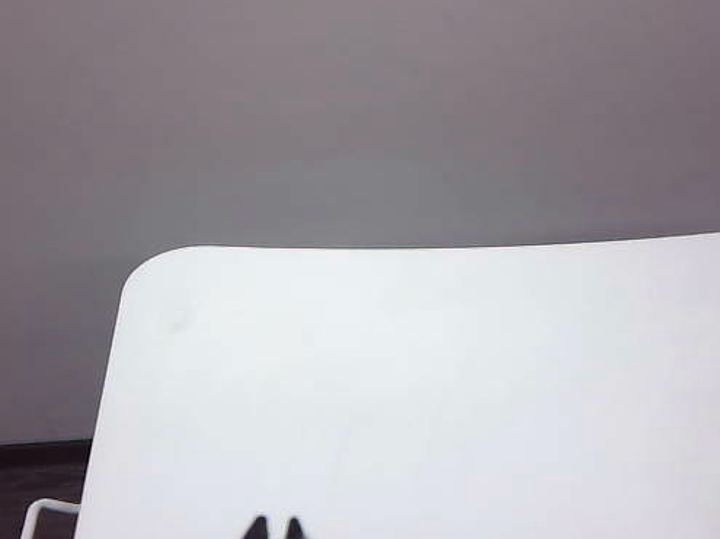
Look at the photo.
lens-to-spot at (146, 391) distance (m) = 0.370
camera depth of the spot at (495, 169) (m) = 0.871
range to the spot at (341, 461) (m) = 0.338
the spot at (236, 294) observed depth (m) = 0.442
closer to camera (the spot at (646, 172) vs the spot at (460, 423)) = spot at (460, 423)
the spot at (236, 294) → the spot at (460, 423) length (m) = 0.173
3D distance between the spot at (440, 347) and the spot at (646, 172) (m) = 0.618
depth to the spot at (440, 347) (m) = 0.409
